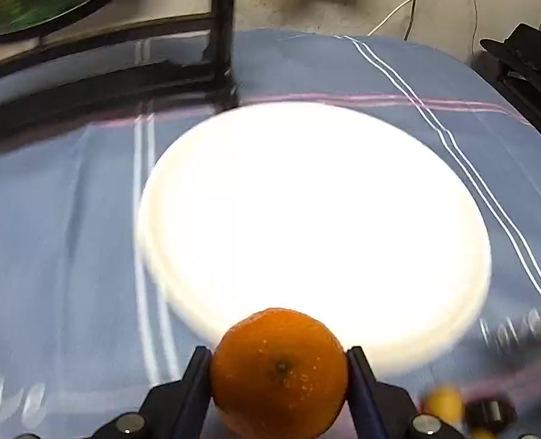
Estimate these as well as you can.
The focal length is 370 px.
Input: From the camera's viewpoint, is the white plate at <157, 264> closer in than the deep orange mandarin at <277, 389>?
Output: Nope.
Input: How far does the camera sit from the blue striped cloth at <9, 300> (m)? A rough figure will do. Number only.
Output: 0.21
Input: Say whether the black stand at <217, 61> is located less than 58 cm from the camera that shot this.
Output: Yep.
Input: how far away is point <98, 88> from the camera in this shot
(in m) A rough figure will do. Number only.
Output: 0.32
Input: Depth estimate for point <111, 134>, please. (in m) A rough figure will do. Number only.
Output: 0.34
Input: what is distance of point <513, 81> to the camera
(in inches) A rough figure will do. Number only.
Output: 38
